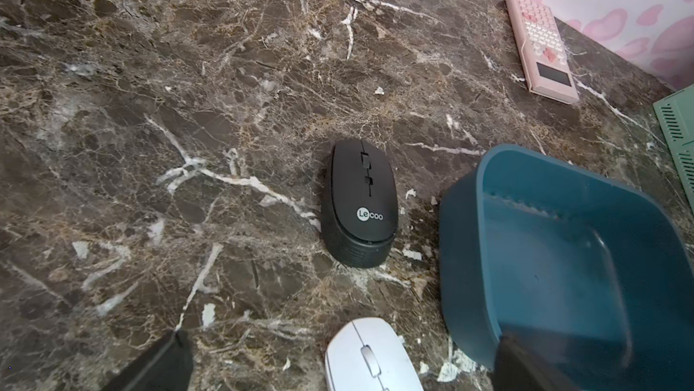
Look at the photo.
In this wrist-cam shot, is the black mouse on the left or the right side of the fingers? Right.
Tell me whether the dark teal storage box at 566,266 sits left of the fingers. Return a boolean. False
what's the forward distance to the dark teal storage box at 566,266 from the fingertips along the gripper's axis
Don't use digits. Eighteen centimetres.
Along the direction of approach, how far does the black mouse lie ahead of the tips? Don't use digits. Fourteen centimetres.
